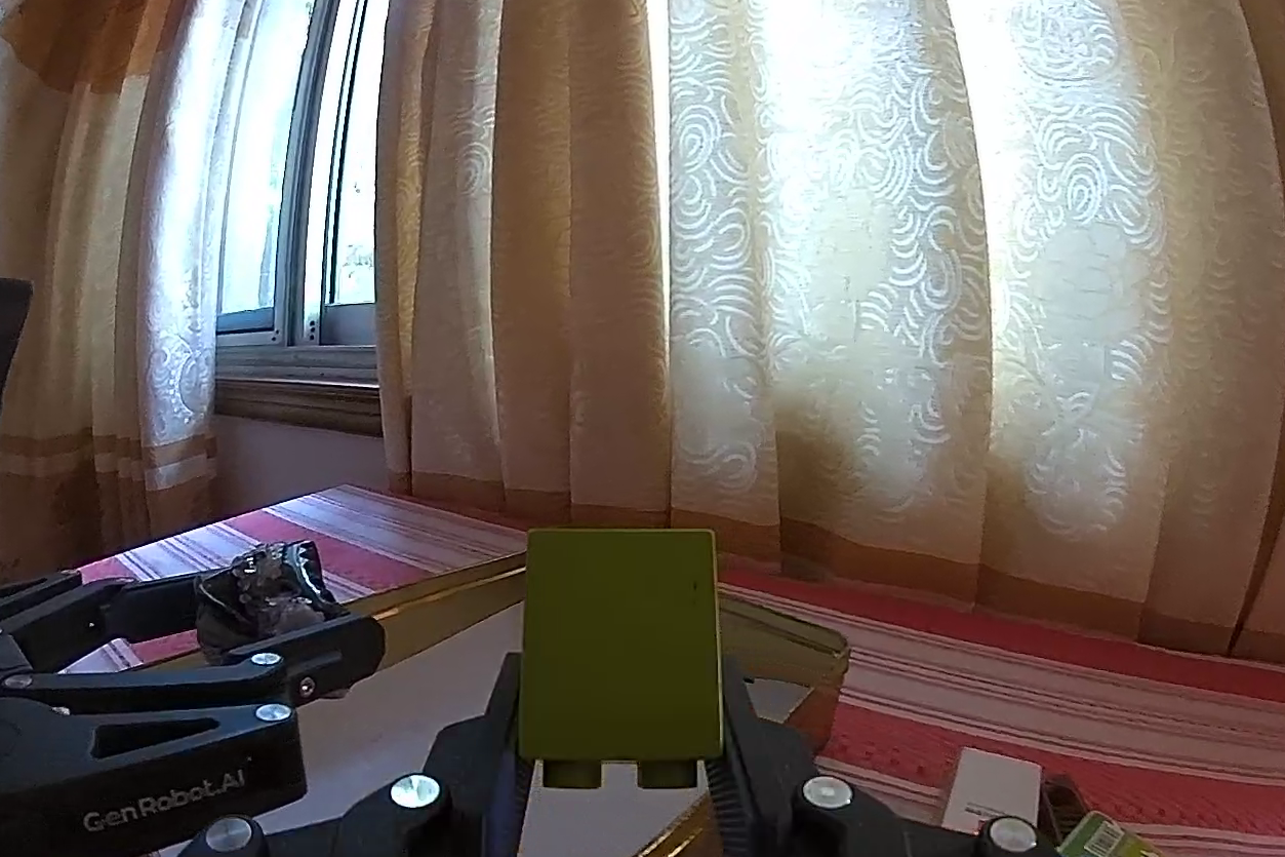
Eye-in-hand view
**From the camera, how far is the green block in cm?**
9.6

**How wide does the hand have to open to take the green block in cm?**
3.0

